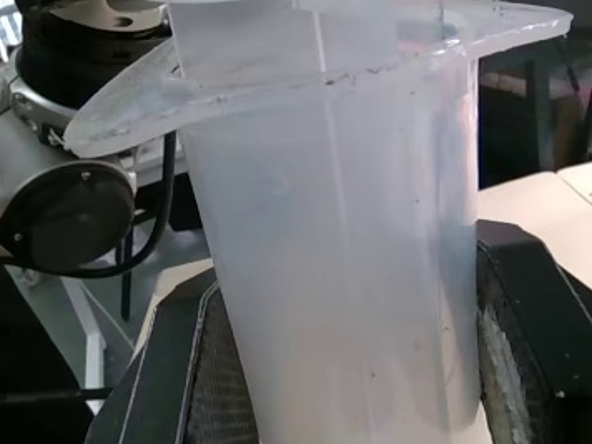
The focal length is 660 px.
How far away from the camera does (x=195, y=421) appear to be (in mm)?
66

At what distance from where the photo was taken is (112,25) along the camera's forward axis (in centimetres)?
25.4

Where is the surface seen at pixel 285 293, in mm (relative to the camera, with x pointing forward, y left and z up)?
(76, 1, -8)

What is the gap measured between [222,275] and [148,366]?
0.047 ft

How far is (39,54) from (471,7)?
227 mm

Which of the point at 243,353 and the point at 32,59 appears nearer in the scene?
the point at 243,353

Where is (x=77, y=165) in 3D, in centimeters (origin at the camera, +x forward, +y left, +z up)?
(28.9, 9.6, 2.5)

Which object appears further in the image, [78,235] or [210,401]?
[78,235]

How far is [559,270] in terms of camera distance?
0.075 metres

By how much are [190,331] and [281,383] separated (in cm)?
1.4

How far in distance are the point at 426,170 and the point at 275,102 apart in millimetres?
18

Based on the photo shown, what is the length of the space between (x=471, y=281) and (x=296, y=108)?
3.2cm

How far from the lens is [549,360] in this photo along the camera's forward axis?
2.49 inches

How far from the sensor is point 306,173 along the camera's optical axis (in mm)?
69

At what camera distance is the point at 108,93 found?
0.266 ft

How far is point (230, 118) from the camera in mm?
69

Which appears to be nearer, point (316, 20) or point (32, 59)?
point (316, 20)

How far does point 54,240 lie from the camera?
0.299m

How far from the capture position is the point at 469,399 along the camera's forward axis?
88mm

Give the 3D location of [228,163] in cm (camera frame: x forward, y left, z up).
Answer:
(7.2, 0.7, 0.6)

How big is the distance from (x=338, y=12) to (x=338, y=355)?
0.039 m
